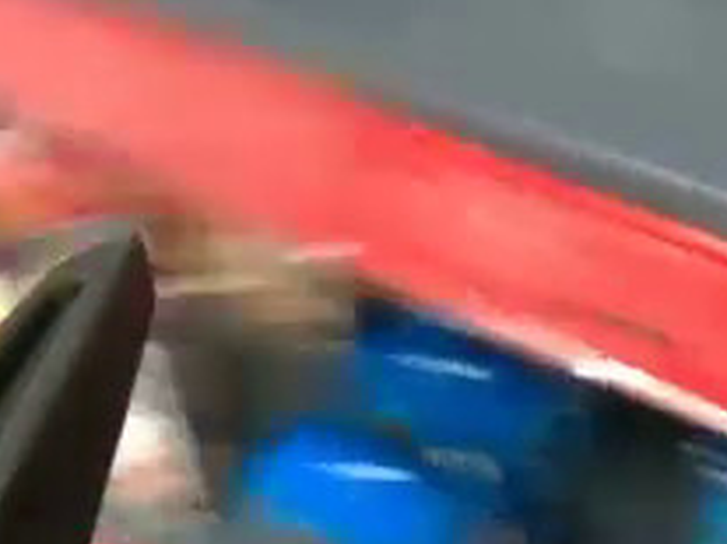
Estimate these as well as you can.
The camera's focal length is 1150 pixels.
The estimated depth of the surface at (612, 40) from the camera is 28.2 centimetres.
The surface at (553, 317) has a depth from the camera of 26.5 centimetres.
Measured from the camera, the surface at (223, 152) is 30.8 centimetres away.
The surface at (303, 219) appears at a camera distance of 29.9 centimetres.
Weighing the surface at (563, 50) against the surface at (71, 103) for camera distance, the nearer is the surface at (563, 50).
